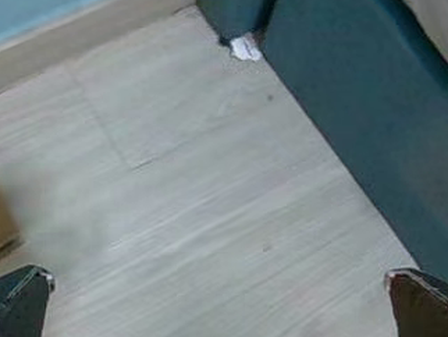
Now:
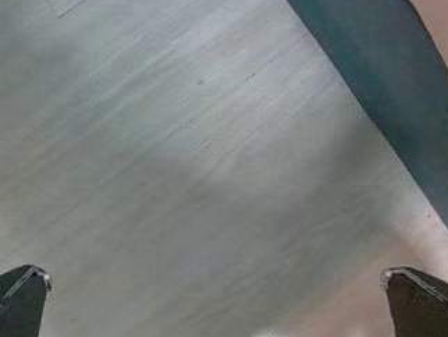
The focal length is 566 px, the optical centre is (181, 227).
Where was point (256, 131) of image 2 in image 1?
[325, 305]
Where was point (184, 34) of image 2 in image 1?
[254, 199]
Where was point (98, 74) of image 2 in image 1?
[161, 228]
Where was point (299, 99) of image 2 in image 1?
[372, 276]
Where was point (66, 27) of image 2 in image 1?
[135, 180]
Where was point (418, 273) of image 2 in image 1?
on the gripper
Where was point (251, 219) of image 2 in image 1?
out of view
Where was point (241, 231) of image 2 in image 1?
out of view
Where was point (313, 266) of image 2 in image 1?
out of view
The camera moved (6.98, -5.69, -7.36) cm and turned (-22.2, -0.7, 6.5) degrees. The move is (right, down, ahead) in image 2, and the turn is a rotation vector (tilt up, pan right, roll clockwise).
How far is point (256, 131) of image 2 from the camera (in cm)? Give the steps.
In image 1: (325, 305)
Lens distortion: small
Corrected for the turn = (325, 305) rotated by (22.2, 0.7, -6.5) degrees = (332, 64)
Disparity in x = 332 − 256 = 76 px
Pixels from centre = 332 − 181 = 151 px
Depth = (focal length × move right − pixels from centre × move ahead) / disparity = (566 × 6.98 − 151 × (-7.36)) / 76 = (3950.68 − (-1111.36)) / 76 = 5062.04 / 76 = 66.6 cm
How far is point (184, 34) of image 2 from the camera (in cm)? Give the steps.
In image 1: (254, 199)
Lens distortion: small
Corrected for the turn = (254, 199) rotated by (22.2, 0.7, -6.5) degrees = (252, -47)
Disparity in y = -47 − 34 = -81 px
Pixels from centre = -47 − 227 = -274 px
Depth = (focal length × move down − pixels from centre × move ahead) / disparity = (566 × (-5.69) − (-274) × (-7.36)) / (-81) = (-3220.54 − 2016.64) / (-81) = -5237.18 / (-81) = 64.7 cm
